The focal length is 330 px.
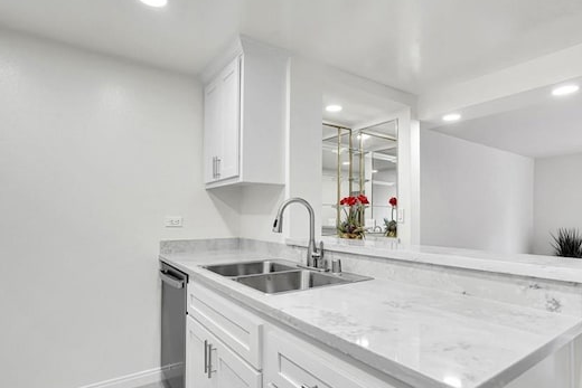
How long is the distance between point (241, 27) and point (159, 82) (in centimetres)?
89

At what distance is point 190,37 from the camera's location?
2114mm

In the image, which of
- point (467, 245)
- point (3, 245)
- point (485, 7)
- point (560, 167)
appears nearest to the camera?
point (485, 7)

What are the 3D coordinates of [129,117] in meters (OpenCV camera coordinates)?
(-1.13, -0.53, 2.43)

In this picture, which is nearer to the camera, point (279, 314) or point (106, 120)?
point (279, 314)

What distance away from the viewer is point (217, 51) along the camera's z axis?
7.49 ft

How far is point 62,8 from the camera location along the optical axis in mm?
1878

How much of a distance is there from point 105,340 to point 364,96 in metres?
2.62

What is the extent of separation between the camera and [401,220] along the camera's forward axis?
2971 millimetres

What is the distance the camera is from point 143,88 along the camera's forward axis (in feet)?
8.16

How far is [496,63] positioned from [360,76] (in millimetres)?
961

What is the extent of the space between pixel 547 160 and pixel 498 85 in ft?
17.3

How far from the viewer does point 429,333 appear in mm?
846

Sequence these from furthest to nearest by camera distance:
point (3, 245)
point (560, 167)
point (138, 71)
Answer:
point (560, 167), point (138, 71), point (3, 245)

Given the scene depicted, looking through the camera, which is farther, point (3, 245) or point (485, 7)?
point (3, 245)

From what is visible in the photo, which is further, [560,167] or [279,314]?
[560,167]

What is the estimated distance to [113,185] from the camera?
7.71ft

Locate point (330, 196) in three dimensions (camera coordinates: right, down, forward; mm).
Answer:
(464, 30, 3760)

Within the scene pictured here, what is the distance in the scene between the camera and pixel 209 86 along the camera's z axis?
103 inches

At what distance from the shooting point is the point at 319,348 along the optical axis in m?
0.91

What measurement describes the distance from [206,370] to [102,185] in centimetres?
146

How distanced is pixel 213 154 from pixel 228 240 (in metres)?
0.74

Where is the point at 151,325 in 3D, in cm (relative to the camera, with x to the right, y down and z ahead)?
(-100, 96, 242)
